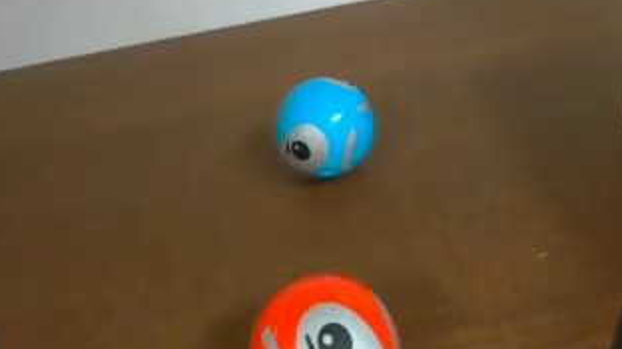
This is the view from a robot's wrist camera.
(1) Before I pick it up, is the blue ball @ (323,116) wider than 4 centimetres? (Y/N)
Solution: Y
(2) The blue ball @ (323,116) vs the orange ball @ (323,332), which is nearer the lens?
Solution: the orange ball
(3) Please compute the straight-line distance between the orange ball @ (323,332) and the blue ball @ (323,116). Report lengths in centimeters.
Solution: 15.8 centimetres
